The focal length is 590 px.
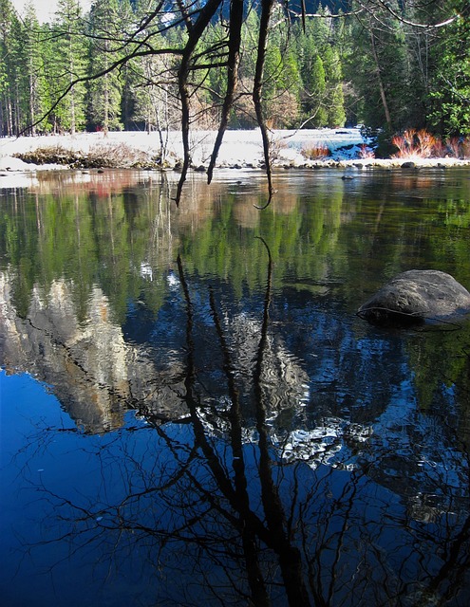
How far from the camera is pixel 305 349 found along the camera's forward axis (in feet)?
16.6

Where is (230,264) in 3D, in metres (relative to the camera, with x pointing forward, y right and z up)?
(8.52, -0.07, 0.57)

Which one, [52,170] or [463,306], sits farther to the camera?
[52,170]

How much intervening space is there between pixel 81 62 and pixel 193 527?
64110mm

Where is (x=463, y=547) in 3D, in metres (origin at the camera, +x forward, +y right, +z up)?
(2.63, 1.02, -1.09)

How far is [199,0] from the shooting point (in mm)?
4383

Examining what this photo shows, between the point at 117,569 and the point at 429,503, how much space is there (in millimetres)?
1543

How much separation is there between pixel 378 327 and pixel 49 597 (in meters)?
3.89

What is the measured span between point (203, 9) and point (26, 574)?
10.8ft

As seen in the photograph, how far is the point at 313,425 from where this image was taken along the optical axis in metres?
3.76

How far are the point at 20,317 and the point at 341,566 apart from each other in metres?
4.53

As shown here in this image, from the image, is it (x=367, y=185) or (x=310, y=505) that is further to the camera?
(x=367, y=185)

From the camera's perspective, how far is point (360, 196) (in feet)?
59.3

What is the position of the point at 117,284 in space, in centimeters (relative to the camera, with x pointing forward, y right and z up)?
(739, -147, 24)

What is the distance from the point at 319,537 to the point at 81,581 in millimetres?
1061

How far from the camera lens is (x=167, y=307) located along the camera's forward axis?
6398 millimetres

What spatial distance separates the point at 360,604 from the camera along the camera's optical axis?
7.63 ft

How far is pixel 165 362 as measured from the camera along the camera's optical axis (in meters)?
4.82

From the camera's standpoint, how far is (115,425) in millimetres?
3801

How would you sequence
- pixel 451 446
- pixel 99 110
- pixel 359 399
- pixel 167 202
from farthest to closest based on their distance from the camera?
pixel 99 110
pixel 167 202
pixel 359 399
pixel 451 446

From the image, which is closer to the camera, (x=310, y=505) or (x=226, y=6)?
(x=310, y=505)

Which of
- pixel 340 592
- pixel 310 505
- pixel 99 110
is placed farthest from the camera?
pixel 99 110

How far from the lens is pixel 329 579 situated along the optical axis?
8.04ft
